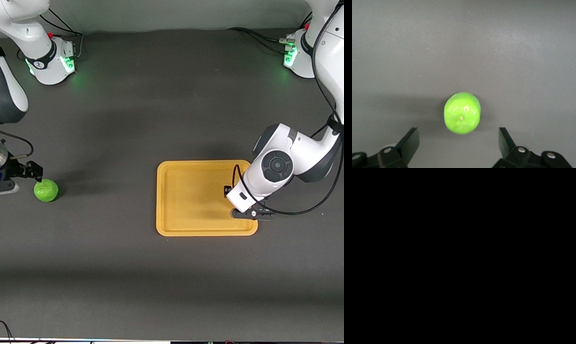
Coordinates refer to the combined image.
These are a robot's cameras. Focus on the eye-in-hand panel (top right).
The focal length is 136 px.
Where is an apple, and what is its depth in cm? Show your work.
Position in the image: (462, 112)
Edges: (462, 92), (462, 134)
Apparent size = 134 - 92 = 42 px
True size ≈ 7.7 cm
Distance from the camera = focal length · true size / apparent size = 136 · 7.7 / 42 = 24.9 cm
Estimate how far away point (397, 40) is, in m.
0.290
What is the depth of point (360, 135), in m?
0.309
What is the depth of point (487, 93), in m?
0.299
